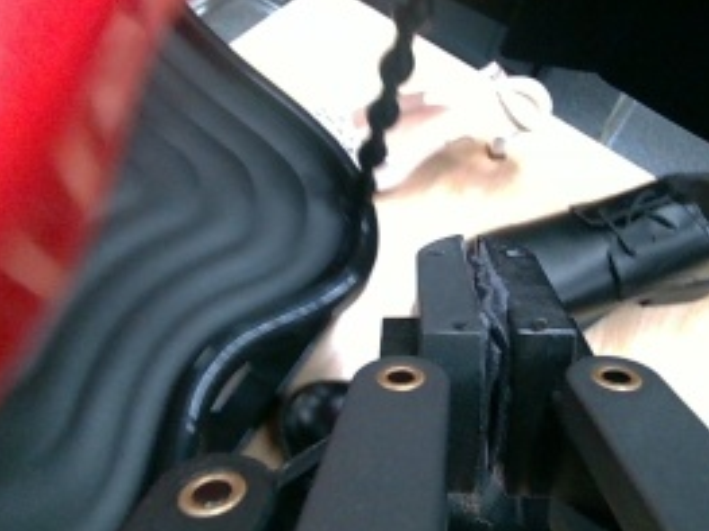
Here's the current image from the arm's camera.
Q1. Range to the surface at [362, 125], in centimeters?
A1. 50.1 centimeters, roughly.

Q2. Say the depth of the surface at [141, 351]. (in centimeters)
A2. That's 26.5 centimeters.

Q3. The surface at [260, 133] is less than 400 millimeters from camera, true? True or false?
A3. true

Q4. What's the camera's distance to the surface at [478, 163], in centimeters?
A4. Close to 51.6 centimeters.

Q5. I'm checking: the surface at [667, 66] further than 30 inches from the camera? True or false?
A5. true

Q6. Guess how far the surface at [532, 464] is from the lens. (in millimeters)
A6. The depth is 84 millimeters.

